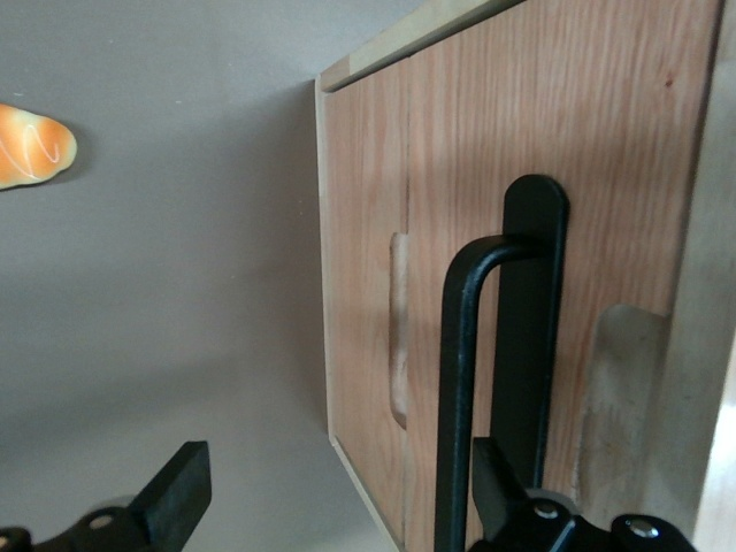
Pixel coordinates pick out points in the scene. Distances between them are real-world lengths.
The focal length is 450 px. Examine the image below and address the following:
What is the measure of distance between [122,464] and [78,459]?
0.105 ft

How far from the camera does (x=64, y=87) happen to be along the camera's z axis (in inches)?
11.77

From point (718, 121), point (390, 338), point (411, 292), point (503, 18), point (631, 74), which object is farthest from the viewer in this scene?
point (390, 338)

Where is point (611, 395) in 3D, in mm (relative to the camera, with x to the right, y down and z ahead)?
(72, 34, 133)

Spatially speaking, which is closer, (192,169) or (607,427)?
(607,427)

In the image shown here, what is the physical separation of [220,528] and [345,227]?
312mm

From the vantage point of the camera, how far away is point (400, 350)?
27.1cm

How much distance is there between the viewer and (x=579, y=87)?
132mm

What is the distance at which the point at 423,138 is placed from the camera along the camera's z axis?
21.7 centimetres

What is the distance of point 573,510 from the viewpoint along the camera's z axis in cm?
10.4

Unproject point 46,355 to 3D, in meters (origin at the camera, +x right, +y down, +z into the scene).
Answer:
(-0.242, 0.054, 0.330)

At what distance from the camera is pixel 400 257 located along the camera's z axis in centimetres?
25.6

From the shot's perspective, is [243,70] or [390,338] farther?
[243,70]

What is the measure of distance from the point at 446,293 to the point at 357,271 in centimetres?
17.7

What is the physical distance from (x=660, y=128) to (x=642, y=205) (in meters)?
0.019

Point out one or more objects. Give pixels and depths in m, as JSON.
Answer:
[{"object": "top drawer", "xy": [598, 173], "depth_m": 0.129}, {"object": "black bar handle", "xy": [460, 380], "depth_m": 0.151}]

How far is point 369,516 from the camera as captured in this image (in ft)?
1.602

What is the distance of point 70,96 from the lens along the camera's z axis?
0.987 feet
